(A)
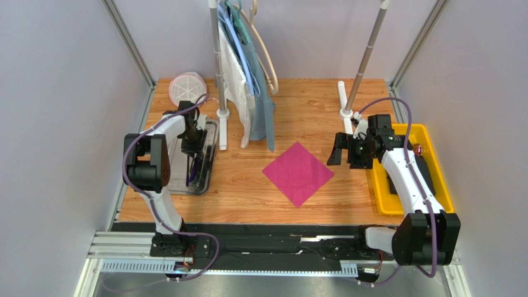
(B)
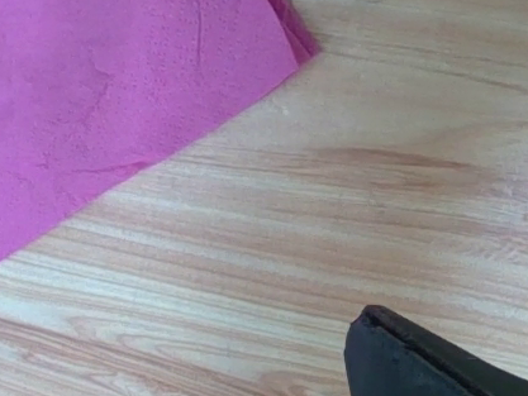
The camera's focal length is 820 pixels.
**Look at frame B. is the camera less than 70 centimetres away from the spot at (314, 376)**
yes

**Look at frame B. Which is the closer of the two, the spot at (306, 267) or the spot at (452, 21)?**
the spot at (452, 21)

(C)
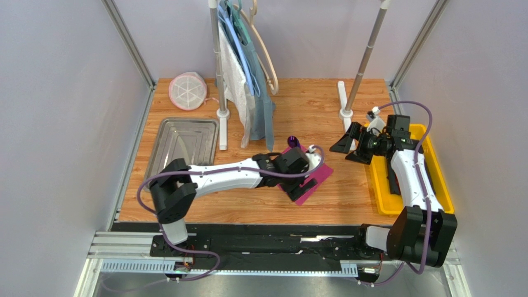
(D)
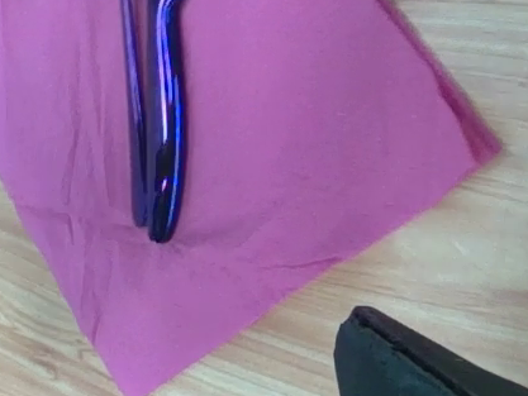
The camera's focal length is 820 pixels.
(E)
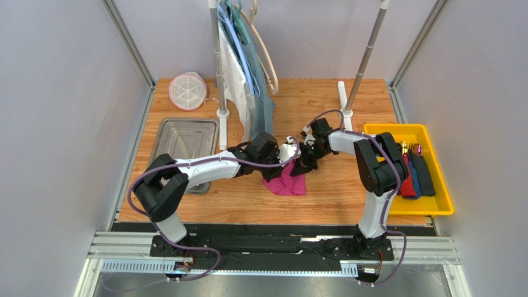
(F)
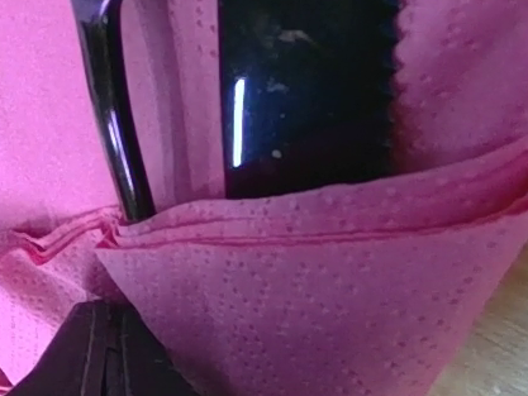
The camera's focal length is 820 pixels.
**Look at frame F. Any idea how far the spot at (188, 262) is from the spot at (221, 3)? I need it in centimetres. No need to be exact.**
4 centimetres

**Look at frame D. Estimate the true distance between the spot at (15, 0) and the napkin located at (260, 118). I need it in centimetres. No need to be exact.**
14 centimetres

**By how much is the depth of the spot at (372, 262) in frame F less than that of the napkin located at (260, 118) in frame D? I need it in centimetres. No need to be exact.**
21 centimetres

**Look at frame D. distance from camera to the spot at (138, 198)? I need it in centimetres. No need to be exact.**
34 centimetres

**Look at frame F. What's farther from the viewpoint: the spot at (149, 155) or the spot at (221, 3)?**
the spot at (149, 155)

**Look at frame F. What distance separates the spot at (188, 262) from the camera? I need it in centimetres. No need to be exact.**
10 centimetres

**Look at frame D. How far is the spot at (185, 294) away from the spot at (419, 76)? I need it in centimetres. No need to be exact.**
13 centimetres

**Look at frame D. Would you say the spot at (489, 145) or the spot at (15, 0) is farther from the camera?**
the spot at (15, 0)

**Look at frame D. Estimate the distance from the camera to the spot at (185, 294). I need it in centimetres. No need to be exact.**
34 centimetres

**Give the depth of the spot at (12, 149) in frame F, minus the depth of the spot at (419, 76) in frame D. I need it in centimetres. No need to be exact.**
-14 centimetres

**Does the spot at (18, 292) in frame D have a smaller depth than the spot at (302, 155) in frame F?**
no

